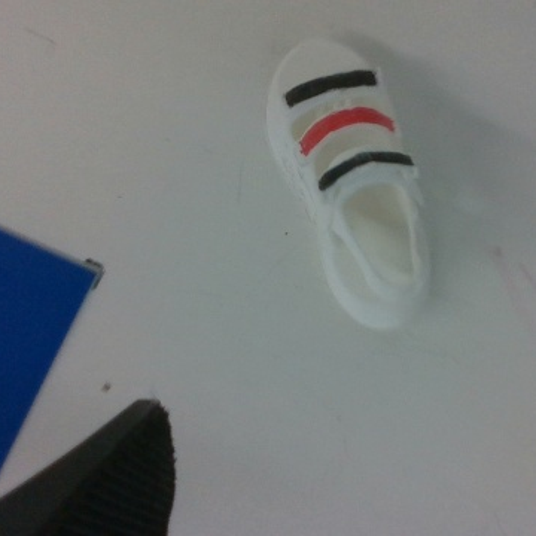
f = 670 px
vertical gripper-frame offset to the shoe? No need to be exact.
1cm up
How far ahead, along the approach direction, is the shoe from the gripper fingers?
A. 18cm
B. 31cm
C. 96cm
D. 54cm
A. 18cm
